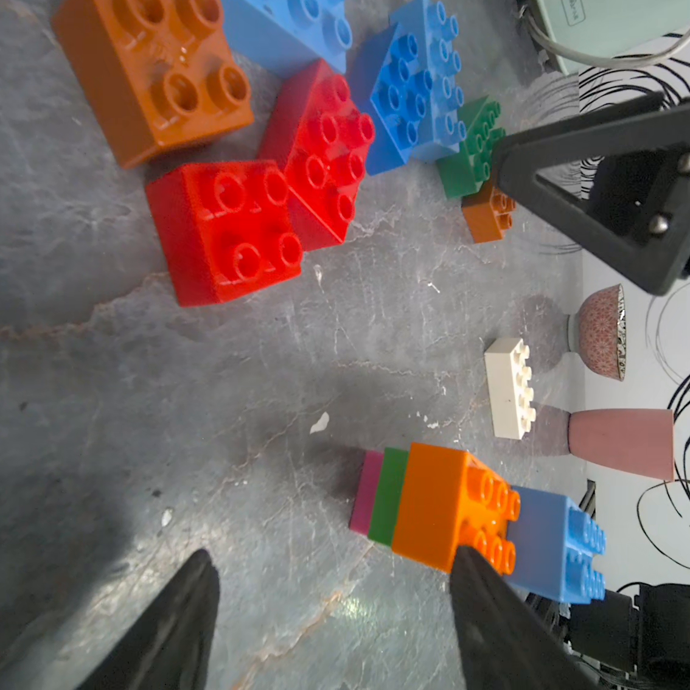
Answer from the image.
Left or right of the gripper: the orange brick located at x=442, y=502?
To bring the tool in line with the orange brick located at x=442, y=502, nudge it right.

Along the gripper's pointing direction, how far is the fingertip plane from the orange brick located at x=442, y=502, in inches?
Looking down the gripper's axis, the fingertips are behind the orange brick located at x=442, y=502 by 1.0 inches.

